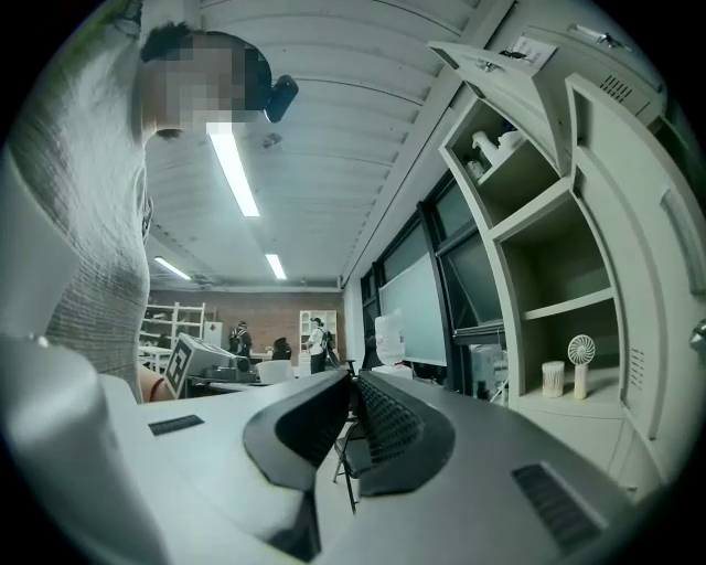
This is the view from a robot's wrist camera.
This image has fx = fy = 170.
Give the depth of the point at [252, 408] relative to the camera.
0.05 m
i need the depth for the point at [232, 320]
3.64 m
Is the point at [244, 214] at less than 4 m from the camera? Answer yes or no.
yes
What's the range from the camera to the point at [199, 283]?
3.37 m
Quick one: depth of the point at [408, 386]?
0.08 m
